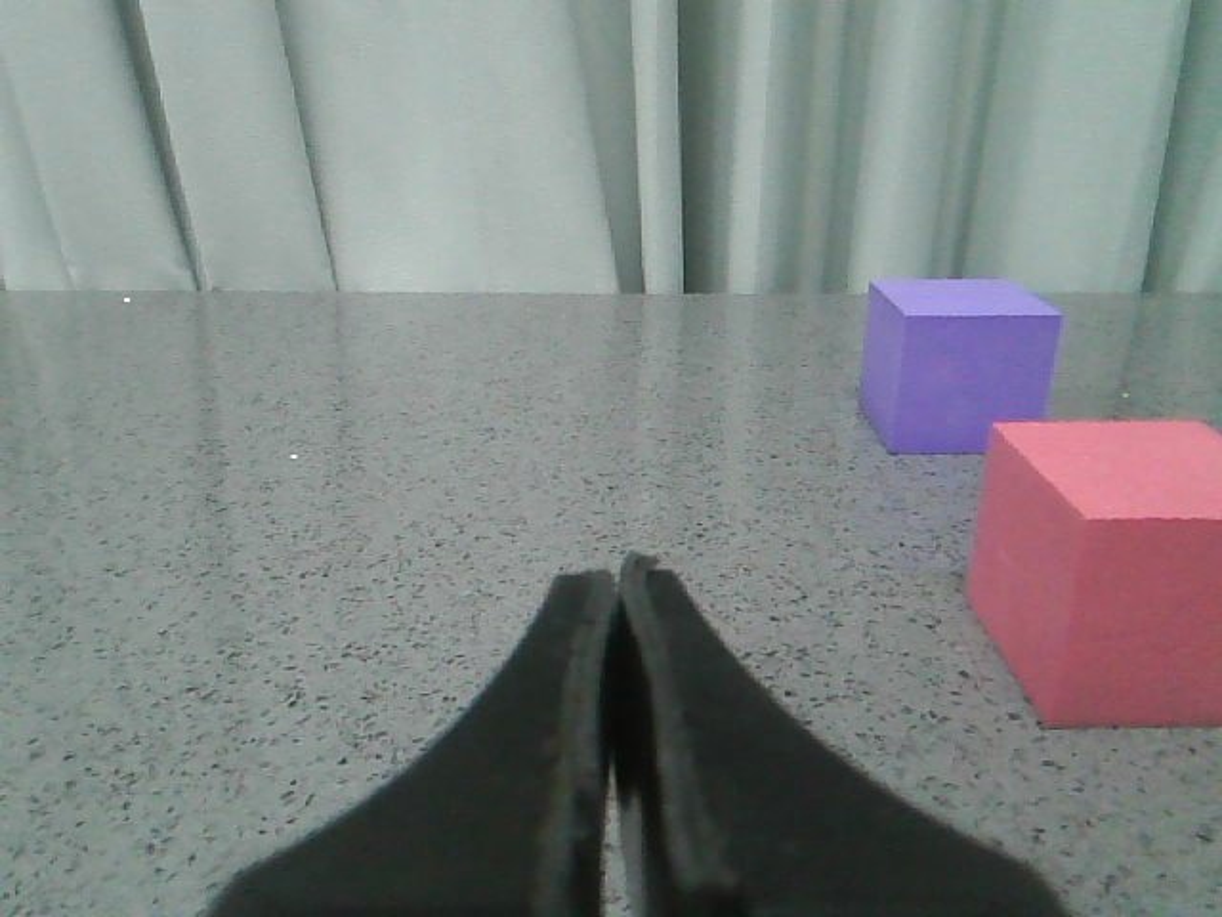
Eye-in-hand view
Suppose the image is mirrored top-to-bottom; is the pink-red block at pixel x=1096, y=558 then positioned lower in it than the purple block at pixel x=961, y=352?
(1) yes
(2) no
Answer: 2
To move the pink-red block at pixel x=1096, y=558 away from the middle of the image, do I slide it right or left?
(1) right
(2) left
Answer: 1
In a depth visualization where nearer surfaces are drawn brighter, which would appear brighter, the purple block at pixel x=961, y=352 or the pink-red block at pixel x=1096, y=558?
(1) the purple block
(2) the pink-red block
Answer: 2
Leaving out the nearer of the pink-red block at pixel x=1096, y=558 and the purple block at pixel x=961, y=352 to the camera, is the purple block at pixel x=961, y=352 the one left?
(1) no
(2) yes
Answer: 2
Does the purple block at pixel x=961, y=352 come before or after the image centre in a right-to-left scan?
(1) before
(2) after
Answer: 1
